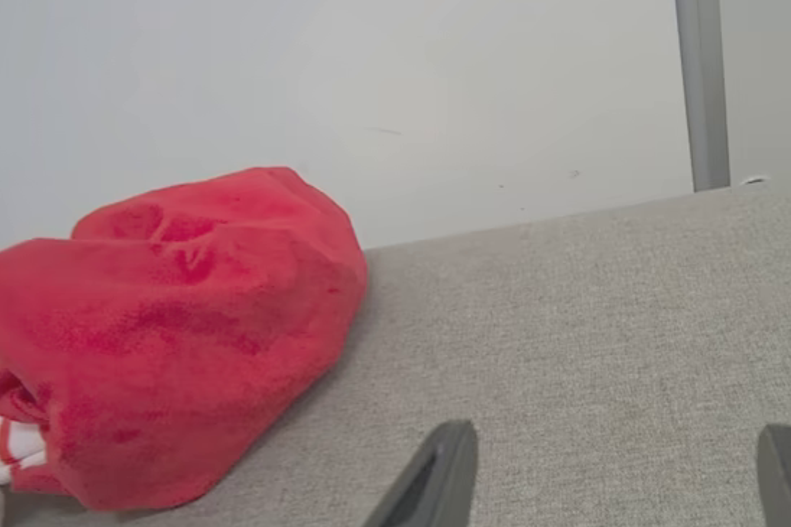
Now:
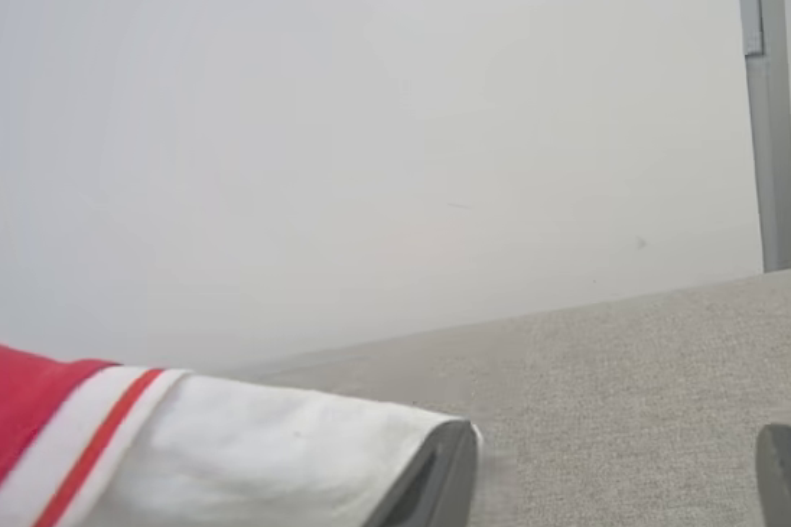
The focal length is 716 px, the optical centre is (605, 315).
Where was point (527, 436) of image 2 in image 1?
[436, 345]
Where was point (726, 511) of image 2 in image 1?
[628, 407]
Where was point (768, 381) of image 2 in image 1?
[679, 289]
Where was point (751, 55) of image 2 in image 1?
out of view
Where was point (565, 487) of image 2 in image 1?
[470, 390]
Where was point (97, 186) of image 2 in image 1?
out of view
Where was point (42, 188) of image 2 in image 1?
out of view
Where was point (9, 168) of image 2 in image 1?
out of view
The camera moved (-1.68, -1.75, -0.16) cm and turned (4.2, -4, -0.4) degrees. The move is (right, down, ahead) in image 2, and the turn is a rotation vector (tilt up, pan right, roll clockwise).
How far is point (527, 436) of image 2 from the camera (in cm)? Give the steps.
Same point in image 1: (436, 345)
Lens distortion: small
Without the rotation = (436, 345) rotated by (-4.2, 4, 0.4) degrees = (487, 396)
Disparity in x = 487 - 527 = -40 px
Pixels from centre = 487 - 605 = -118 px
Depth = (focal length * move right - pixels from centre * move ahead) / disparity = (716 * (-1.68) - (-118) * (-0.16)) / (-40) = (-1202.88 - 18.88) / (-40) = -1221.76 / (-40) = 30.5 cm
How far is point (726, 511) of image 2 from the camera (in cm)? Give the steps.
Same point in image 1: (628, 407)
Lens distortion: small
Without the rotation = (628, 407) rotated by (-4.2, 4, 0.4) degrees = (678, 462)
Disparity in y = 462 - 511 = -49 px
Pixels from centre = 462 - 315 = 147 px
Depth = (focal length * move down - pixels from centre * move ahead) / disparity = (716 * (-1.75) - 147 * (-0.16)) / (-49) = (-1253 - (-23.52)) / (-49) = -1229.48 / (-49) = 25.1 cm
